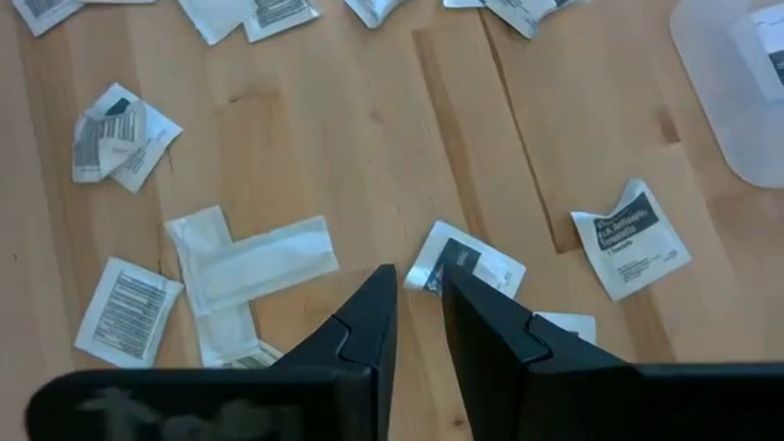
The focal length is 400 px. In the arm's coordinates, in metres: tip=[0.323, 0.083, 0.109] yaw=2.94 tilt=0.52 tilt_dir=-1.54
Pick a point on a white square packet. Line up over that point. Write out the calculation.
White square packet: at (450, 246)
Spot straight below the gripper: (436, 282)
Gap right in the image ≈ 0.008 m
Gap up in the image ≈ 0.020 m
Image right, in the arm's axes = (cos(yaw), sin(yaw)) = (cos(2.94), sin(2.94)) = (-0.980, 0.200)
Image up, in the arm's axes = (-sin(yaw), cos(yaw)) = (-0.200, -0.980)
Move = gap right × image right + gap up × image up = 0.008 × (-0.980, 0.200) + 0.020 × (-0.200, -0.980) = (-0.012, -0.018) m
Goal = tip + move = (0.323, 0.083) + (-0.012, -0.018) = (0.311, 0.065) m
Distance to move = √((-0.012)² + (-0.018)²) = 0.022 m
Lined up to begin with (within 0.02 m)? 0.022 ≥ 0.02, so no
